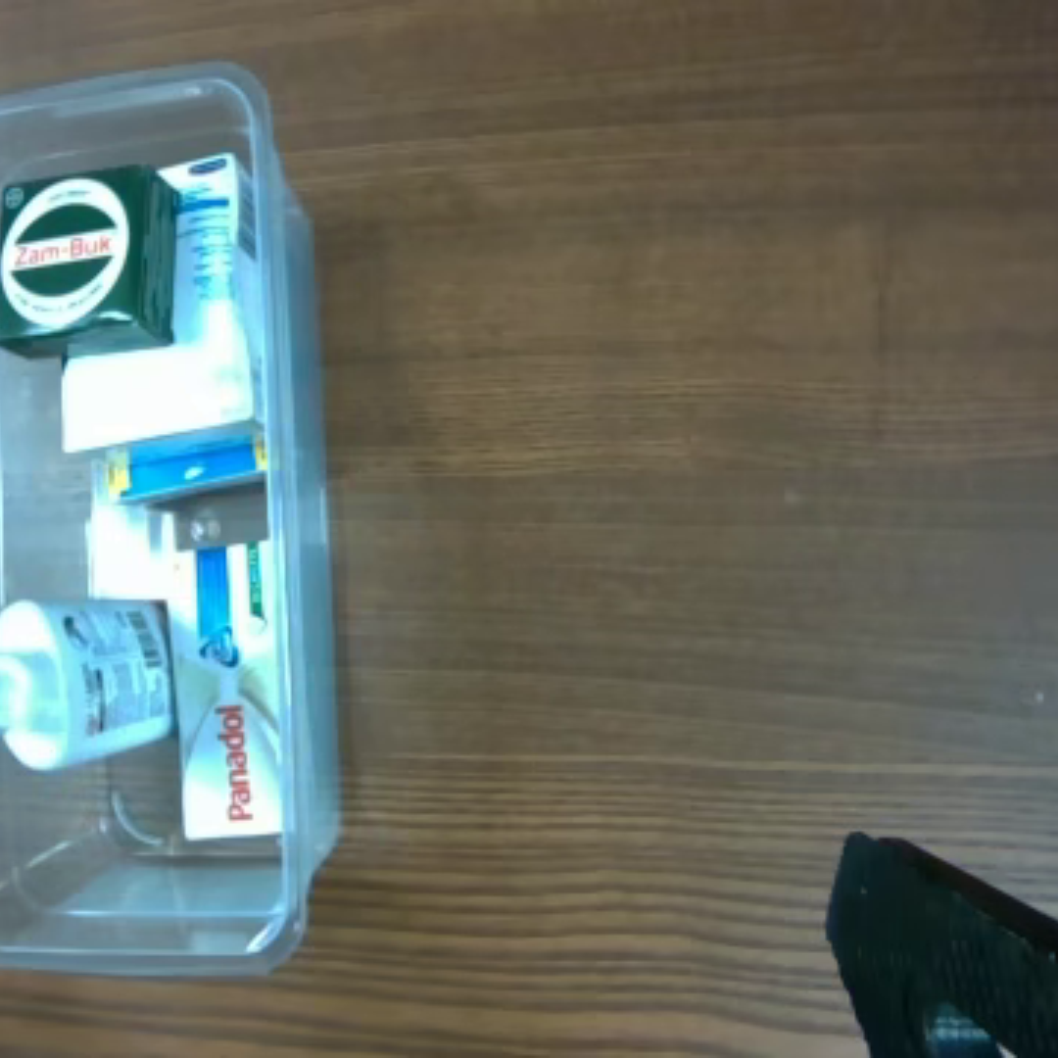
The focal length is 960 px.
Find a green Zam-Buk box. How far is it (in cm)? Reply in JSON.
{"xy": [86, 236], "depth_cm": 34.4}
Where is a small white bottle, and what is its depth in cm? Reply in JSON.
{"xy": [66, 689], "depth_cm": 33.6}
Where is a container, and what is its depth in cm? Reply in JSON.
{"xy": [86, 891], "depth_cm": 38.6}
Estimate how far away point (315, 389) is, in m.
0.414
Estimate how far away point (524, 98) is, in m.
0.422
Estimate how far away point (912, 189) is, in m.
0.390
